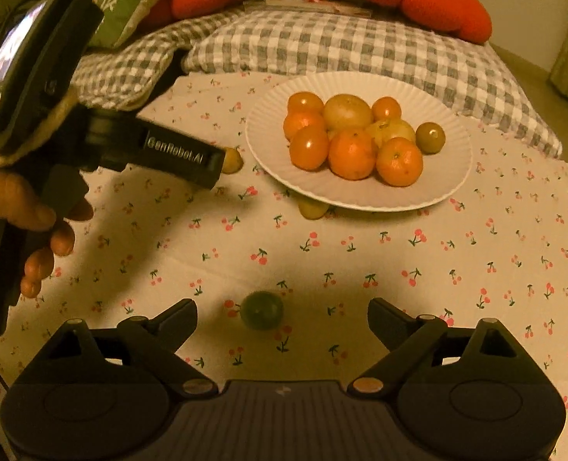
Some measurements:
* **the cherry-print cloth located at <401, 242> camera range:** 20.9 cm.
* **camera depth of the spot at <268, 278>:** 20.5 cm.
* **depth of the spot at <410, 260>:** 20.1 cm.
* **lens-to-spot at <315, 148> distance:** 20.9 cm.
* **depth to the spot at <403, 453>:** 3.4 cm.
